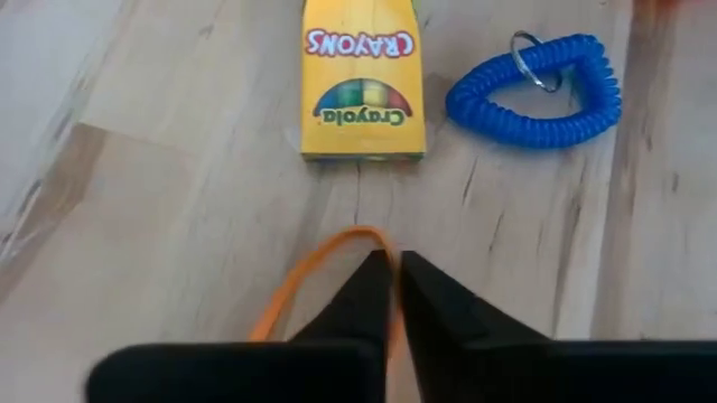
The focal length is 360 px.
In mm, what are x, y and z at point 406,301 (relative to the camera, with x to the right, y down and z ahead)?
(10, 25, 91)

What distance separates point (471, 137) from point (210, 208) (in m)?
0.072

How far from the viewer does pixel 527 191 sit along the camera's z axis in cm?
9.9

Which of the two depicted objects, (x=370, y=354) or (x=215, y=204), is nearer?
(x=370, y=354)

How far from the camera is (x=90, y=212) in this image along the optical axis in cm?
8.9

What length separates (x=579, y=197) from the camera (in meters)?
0.100

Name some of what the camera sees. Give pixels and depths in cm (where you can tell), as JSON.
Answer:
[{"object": "thin orange band", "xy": [303, 274]}, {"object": "yellow crayon box", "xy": [362, 78], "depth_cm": 9.1}]

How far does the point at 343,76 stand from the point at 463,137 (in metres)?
0.036

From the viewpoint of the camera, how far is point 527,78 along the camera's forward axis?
100mm

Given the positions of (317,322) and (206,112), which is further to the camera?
(206,112)

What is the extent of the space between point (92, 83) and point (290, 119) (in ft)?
0.173

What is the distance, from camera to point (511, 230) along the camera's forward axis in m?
0.097

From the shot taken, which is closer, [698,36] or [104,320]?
[104,320]

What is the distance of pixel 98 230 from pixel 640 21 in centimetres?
16.4

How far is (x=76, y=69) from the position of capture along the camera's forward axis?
94mm

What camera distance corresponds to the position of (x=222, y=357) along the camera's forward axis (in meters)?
0.034

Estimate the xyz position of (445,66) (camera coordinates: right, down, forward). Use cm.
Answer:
(2.2, -3.8, 10.2)

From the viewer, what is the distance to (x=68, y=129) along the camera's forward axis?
3.60 inches
